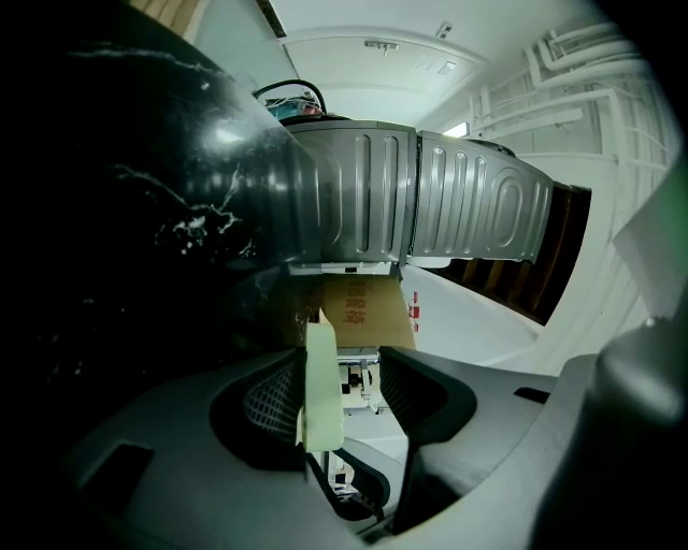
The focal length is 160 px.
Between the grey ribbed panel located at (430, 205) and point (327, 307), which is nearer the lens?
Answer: grey ribbed panel located at (430, 205)
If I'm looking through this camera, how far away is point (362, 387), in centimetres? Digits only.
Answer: 38.8
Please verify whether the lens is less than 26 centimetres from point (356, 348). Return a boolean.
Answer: false
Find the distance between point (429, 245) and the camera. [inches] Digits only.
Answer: 24.5
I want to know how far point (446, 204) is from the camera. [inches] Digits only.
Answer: 21.5
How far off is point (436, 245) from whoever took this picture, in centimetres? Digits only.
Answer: 62.2
